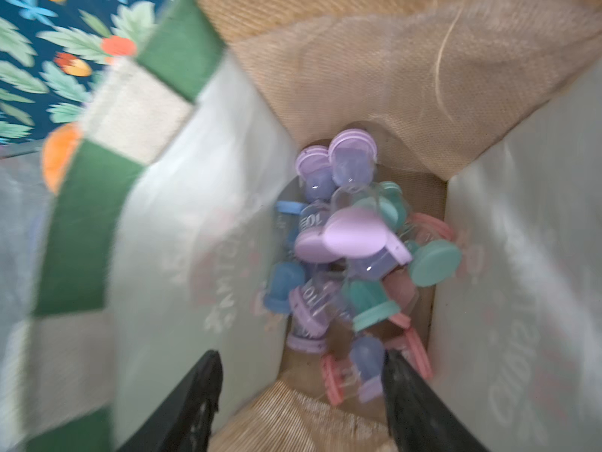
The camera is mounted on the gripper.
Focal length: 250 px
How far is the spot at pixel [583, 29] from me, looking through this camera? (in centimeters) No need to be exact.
10 centimetres
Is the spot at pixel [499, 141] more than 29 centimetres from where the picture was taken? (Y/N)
N
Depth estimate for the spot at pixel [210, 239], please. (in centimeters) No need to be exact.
17 centimetres
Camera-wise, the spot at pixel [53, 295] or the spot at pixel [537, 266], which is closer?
the spot at pixel [53, 295]
